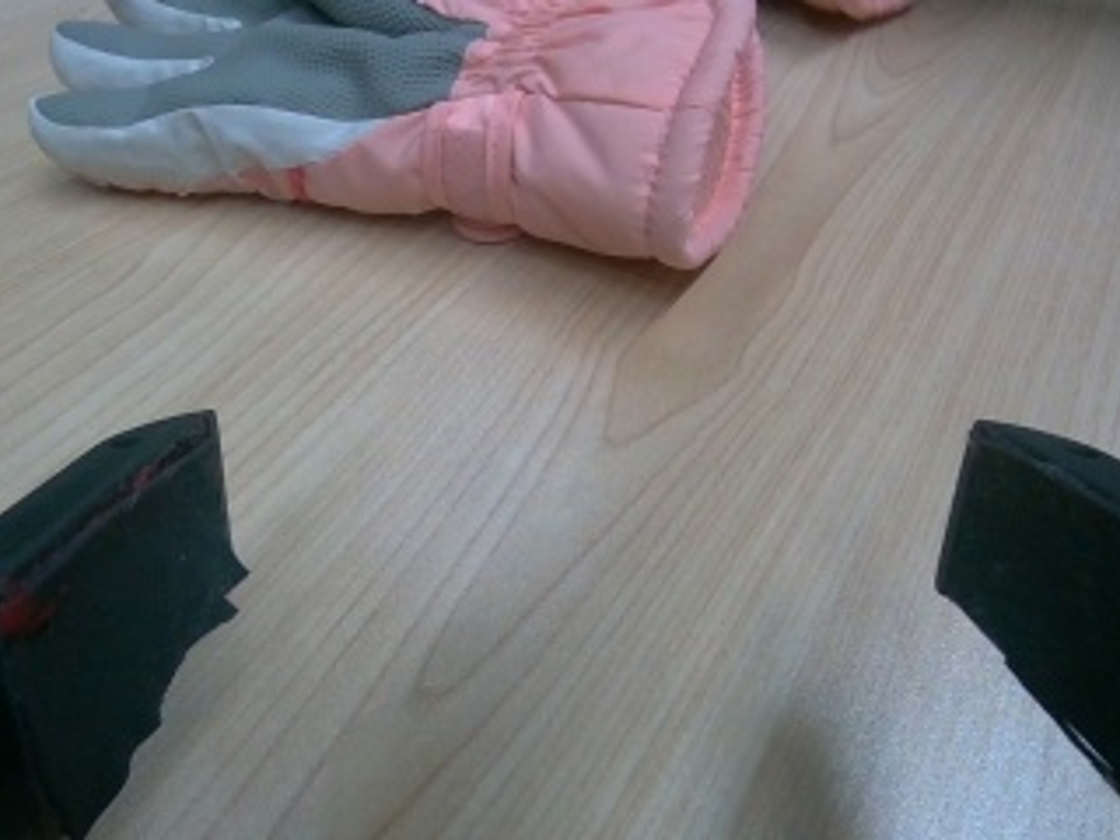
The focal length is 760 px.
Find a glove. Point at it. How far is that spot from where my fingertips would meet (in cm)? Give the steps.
Where the fingertips would meet: pixel (579, 471), depth ≈ 11.4 cm
Glove: pixel (547, 117), depth ≈ 16.2 cm
Ahead = object depth - fingertip depth = 16.2 - 11.4 = 4.8 cm
Right of the fingertips ≈ -0.3 cm
Down from the fingertips ≈ -7.2 cm
Distance = sqrt(ahead^2 + right^2 + down^2) = sqrt(4.8^2 + (-0.3)^2 + (-7.2)^2) = 8.7 cm
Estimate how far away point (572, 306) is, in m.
0.175
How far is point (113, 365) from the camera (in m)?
0.168
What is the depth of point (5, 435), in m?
0.156
